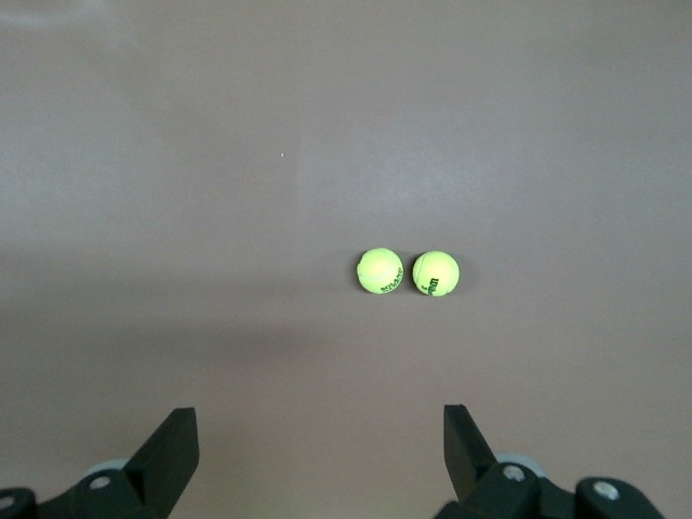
<question>How far does the camera sit from the ball at pixel column 381, row 267? Round it.</question>
<answer>About 59 cm</answer>
<question>Measure the width of the ball at pixel column 381, row 267 from the image. Round it.</question>
<answer>About 6 cm</answer>
